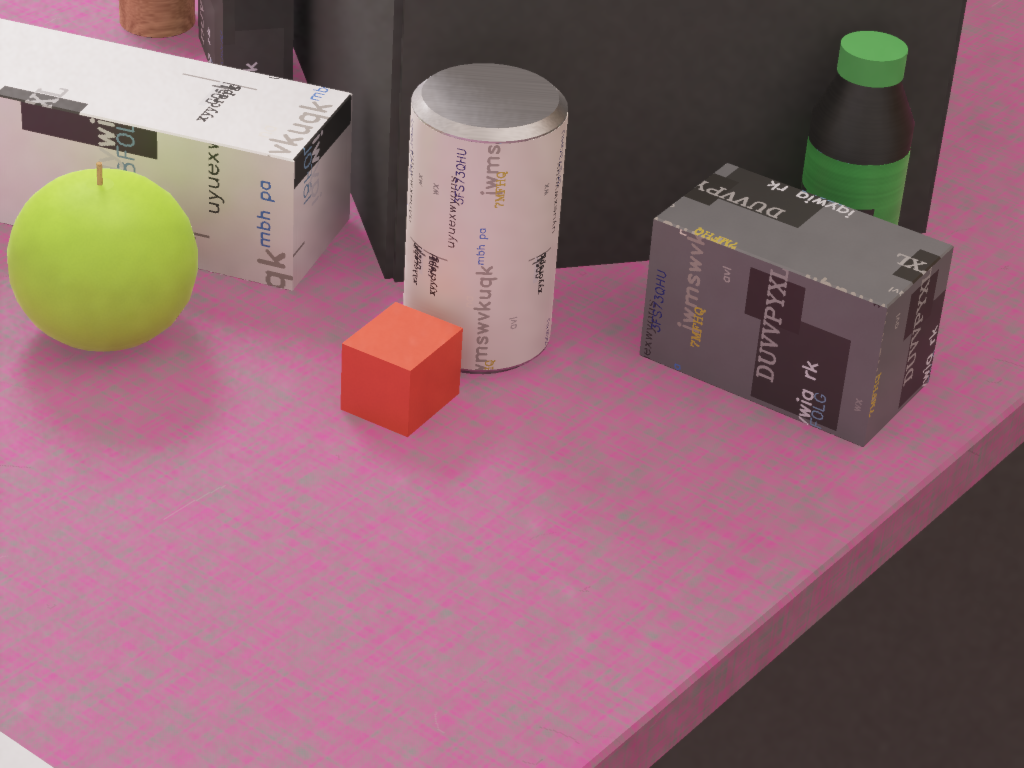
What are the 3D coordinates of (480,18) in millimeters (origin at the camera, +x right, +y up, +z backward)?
(-14, 159, -1072)

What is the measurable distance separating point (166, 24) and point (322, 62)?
0.123 meters

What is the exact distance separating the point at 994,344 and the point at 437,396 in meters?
0.264

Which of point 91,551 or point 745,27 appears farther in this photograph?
point 745,27

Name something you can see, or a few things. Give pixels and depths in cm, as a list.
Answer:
- can (486,209): 102.8 cm

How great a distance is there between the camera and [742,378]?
1.071 meters

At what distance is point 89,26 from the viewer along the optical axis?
1335 mm

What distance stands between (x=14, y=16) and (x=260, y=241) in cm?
30.4

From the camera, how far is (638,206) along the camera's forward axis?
1148mm

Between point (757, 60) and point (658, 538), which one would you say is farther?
point (757, 60)

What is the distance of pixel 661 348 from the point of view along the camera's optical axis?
3.574ft

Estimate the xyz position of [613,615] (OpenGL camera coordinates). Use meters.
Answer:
(0.039, -0.089, -0.949)

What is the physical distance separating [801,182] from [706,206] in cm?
11.0

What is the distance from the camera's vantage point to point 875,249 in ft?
3.435

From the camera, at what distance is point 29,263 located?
3.404 ft

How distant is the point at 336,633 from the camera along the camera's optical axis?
930 mm

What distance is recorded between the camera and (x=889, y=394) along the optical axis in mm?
1053

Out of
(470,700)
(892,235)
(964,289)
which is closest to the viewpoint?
(470,700)
